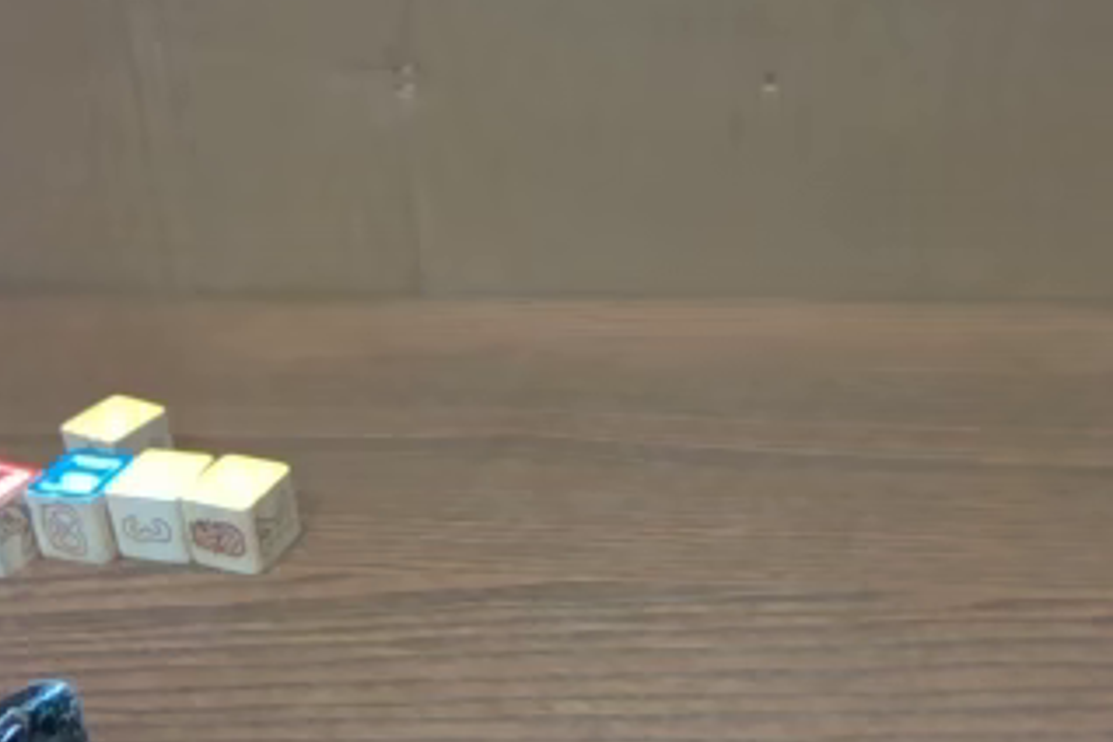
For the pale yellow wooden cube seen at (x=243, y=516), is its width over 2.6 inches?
no
